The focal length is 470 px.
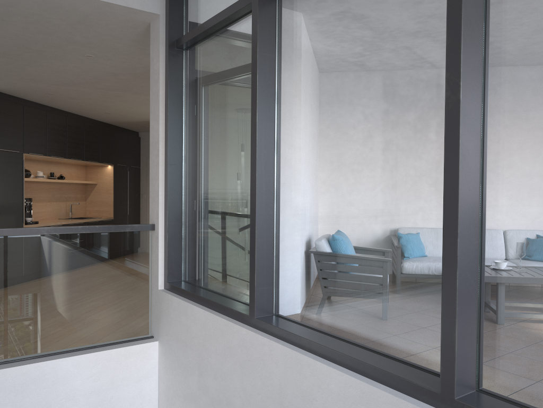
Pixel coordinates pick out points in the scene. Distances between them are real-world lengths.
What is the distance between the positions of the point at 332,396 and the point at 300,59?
1.64 meters

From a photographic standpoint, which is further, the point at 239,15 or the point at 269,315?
the point at 239,15

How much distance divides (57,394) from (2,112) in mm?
4632

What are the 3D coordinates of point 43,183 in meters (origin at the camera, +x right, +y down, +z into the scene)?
(-3.97, -0.36, 8.19)

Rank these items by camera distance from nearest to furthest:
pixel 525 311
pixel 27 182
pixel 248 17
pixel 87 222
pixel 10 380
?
pixel 525 311, pixel 248 17, pixel 10 380, pixel 27 182, pixel 87 222

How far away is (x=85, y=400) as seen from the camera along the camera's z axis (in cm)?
333

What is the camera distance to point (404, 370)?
6.06 ft

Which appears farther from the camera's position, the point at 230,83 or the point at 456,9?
the point at 230,83

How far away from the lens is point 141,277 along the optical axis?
365 centimetres

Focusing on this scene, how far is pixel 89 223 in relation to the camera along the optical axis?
28.1 ft

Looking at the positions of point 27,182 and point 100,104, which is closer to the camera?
point 100,104

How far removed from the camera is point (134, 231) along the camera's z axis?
3.61 metres

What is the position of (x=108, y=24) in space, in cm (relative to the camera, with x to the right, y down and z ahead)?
(-132, -145, 381)

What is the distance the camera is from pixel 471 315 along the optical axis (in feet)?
5.35

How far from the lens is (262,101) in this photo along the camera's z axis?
102 inches

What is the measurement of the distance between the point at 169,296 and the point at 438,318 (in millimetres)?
2174

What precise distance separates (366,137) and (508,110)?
64 centimetres

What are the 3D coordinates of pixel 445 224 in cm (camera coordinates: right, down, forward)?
(60, 7, 162)

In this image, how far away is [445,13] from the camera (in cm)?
175

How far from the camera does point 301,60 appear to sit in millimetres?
2450

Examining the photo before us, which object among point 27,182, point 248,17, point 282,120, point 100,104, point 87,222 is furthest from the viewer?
point 87,222

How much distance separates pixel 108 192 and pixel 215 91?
270 inches

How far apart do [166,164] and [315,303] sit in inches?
70.6
